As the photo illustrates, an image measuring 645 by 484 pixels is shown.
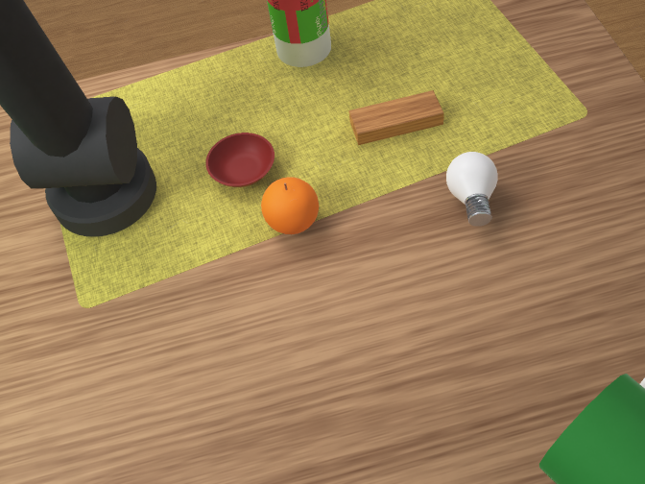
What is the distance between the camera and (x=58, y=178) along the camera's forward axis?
772mm

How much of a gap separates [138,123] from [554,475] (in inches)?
30.61

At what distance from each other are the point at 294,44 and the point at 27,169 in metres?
0.374

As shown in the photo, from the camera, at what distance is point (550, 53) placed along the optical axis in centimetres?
93.9

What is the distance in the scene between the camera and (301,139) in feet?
2.941

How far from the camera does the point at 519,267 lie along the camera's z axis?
0.764m

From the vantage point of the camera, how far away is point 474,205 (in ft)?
2.517

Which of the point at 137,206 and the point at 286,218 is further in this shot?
the point at 137,206

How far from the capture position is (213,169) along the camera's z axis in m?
0.864

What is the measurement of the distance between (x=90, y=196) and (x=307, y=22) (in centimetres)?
34.7

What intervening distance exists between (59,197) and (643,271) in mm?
652

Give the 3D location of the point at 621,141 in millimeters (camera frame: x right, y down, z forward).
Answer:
(353, -118, 845)

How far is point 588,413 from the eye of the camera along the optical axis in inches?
10.66

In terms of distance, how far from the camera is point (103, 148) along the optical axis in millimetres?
749

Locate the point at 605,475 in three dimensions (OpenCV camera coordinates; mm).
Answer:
(104, 86, 264)

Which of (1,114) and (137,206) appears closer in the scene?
(137,206)
